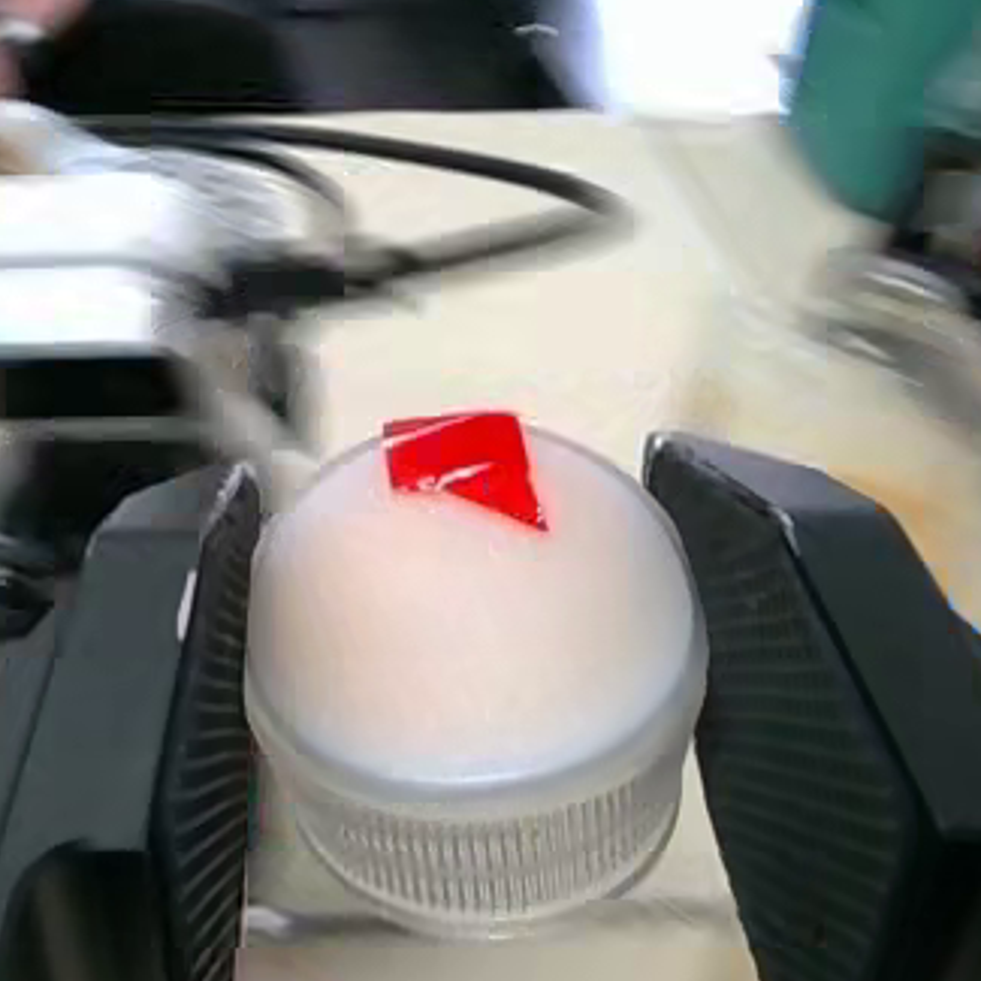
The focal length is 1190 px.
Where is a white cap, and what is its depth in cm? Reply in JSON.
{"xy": [472, 659], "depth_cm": 8.2}
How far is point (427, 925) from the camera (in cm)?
8.6
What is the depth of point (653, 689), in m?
0.082
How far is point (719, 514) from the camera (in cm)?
8.7
